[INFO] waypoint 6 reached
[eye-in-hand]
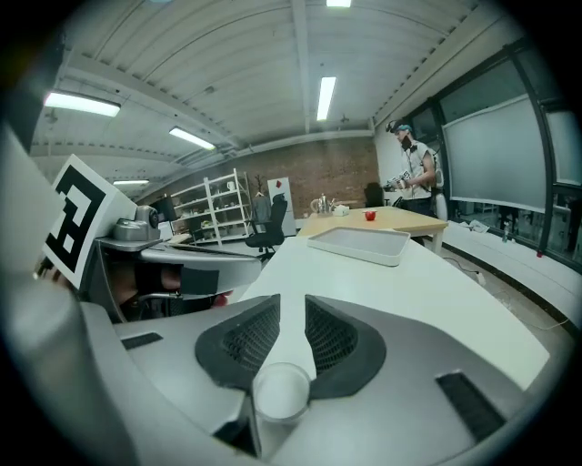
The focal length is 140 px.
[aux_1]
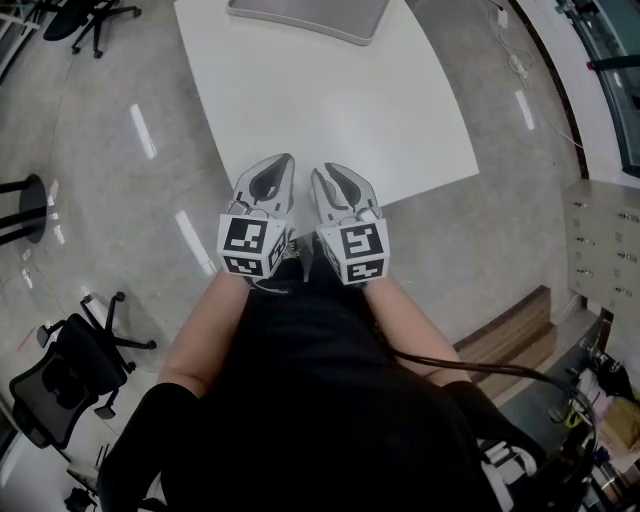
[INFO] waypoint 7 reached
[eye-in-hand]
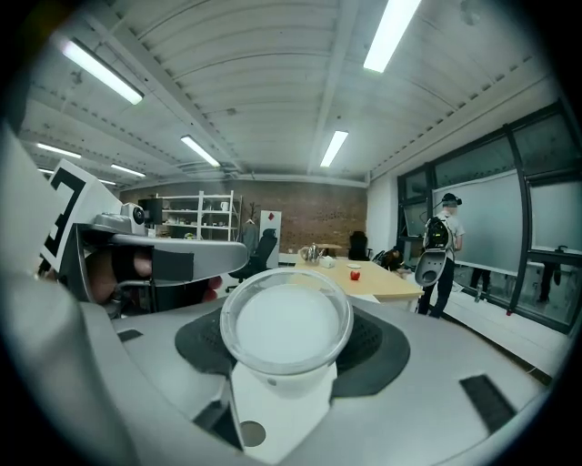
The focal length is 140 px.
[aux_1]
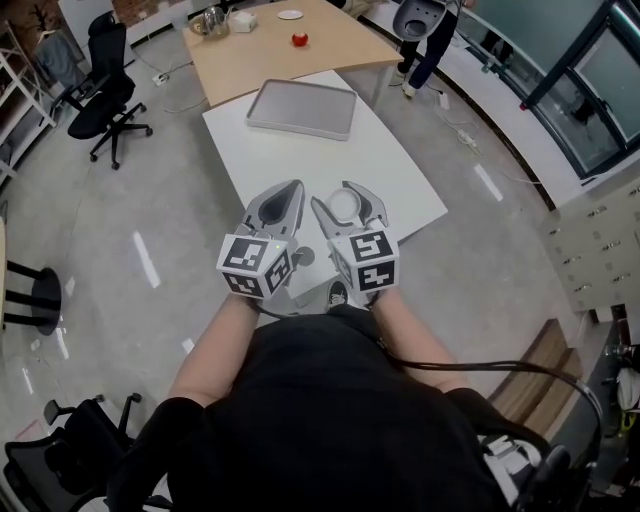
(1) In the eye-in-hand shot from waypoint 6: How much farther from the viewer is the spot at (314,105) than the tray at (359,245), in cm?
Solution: 168 centimetres.
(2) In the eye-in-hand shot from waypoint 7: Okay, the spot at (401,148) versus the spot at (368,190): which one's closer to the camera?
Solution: The spot at (401,148).
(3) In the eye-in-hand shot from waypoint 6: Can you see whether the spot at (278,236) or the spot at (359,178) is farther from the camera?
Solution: The spot at (359,178).
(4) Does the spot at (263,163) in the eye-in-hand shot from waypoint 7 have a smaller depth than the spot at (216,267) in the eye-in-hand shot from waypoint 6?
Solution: No.
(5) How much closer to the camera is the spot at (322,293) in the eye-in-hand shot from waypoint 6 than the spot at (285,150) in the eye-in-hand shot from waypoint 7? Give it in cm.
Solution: 253 centimetres.
